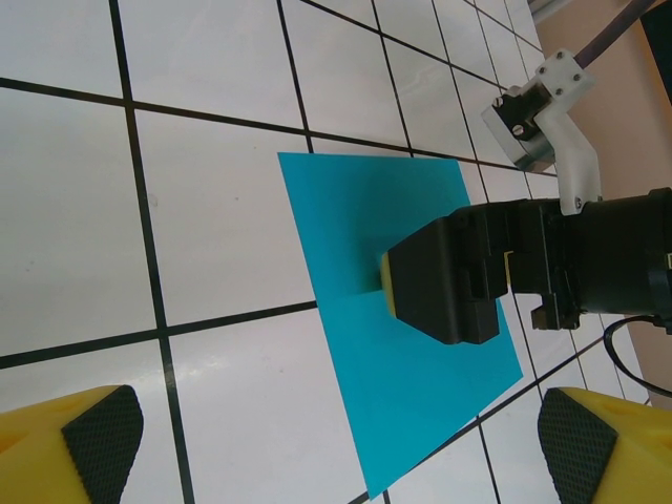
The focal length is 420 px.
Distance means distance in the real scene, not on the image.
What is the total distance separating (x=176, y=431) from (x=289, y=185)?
13.1cm

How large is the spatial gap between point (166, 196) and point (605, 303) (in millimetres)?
202

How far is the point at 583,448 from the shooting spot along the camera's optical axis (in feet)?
0.258

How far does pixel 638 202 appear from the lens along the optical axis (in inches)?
7.03

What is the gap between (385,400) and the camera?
0.234 meters

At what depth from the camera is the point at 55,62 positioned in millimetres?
164

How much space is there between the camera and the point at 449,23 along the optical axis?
16.43 inches

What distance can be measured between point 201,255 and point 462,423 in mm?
204

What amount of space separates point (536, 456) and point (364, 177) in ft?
0.836

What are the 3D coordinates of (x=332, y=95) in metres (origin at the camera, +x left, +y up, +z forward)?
(0.001, 0.104, 0.270)

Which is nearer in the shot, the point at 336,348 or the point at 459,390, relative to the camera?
the point at 336,348

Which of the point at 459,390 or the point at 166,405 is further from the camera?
the point at 459,390

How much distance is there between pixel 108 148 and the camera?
0.555 feet

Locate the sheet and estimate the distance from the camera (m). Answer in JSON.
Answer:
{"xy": [420, 389], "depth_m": 0.256}

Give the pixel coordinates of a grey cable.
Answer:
(610,344)

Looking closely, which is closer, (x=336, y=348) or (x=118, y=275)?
(x=118, y=275)

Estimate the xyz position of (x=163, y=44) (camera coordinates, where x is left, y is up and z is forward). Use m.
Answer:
(0.082, 0.101, 0.197)

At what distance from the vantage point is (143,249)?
0.553 feet

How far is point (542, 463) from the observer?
1.068ft
